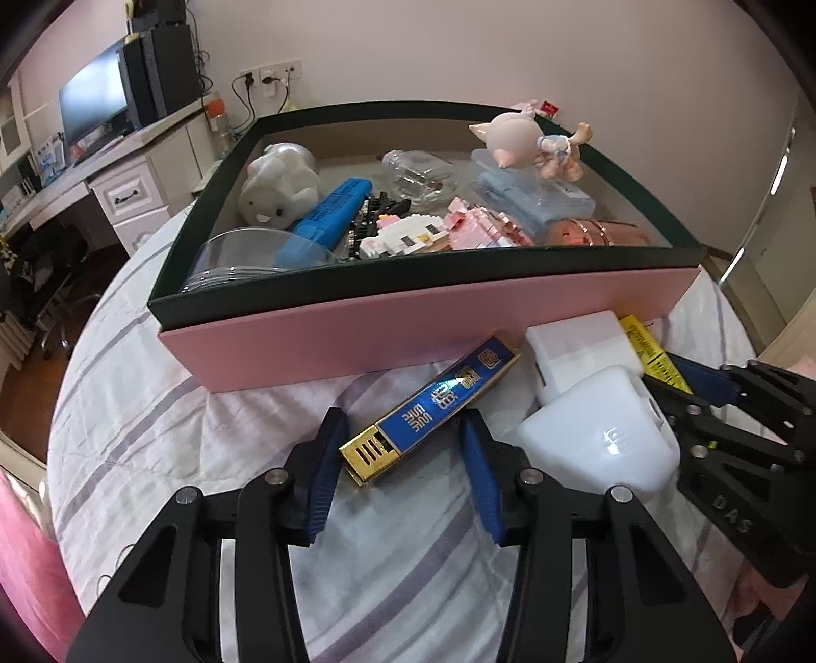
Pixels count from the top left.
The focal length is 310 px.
Tell me if the blue-and-gold box would slide into a 3 cm opening without touching the sides. Return JSON. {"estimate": true}
